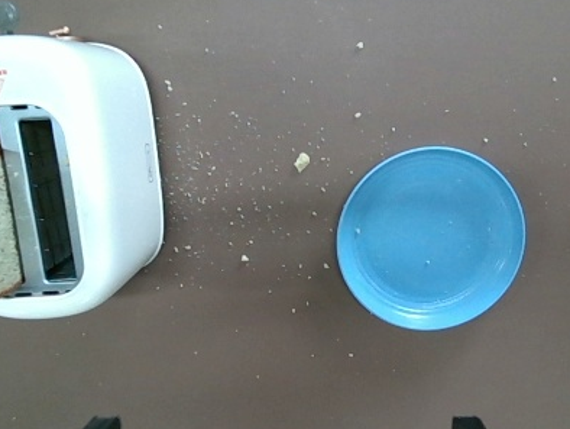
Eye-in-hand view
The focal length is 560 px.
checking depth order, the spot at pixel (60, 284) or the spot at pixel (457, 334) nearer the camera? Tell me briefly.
The spot at pixel (60, 284) sits closer.

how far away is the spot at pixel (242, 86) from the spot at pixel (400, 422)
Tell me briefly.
Best guess: 42 cm.

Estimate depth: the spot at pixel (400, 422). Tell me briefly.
Depth: 65 cm.

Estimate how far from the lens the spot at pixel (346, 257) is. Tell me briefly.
59 cm from the camera.

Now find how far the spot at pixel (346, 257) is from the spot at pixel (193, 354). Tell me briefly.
Estimated: 21 cm.

